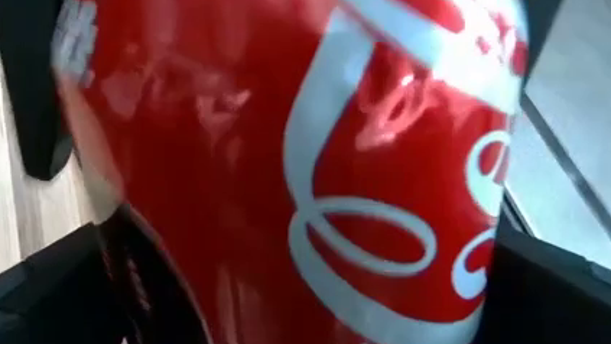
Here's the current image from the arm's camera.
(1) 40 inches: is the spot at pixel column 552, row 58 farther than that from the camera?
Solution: yes
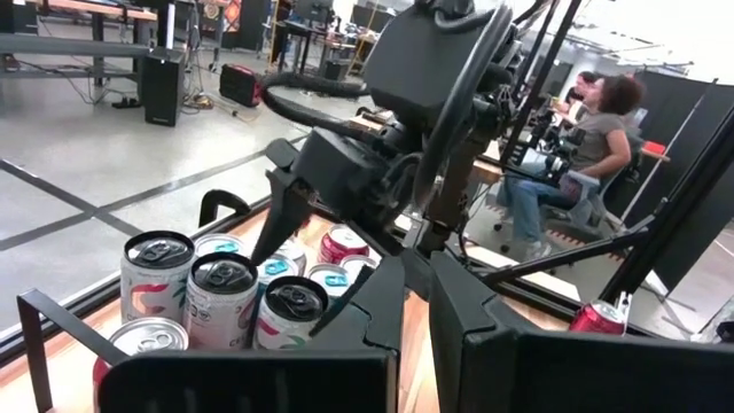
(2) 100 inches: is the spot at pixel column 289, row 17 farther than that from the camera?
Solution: yes
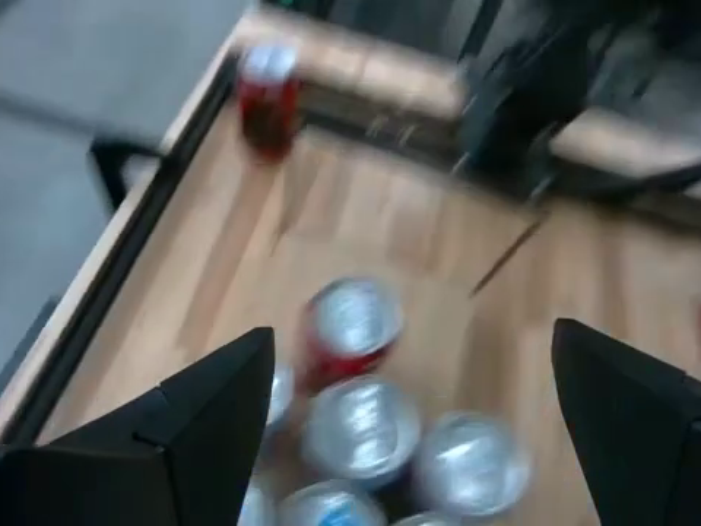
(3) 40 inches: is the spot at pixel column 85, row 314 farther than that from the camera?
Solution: no
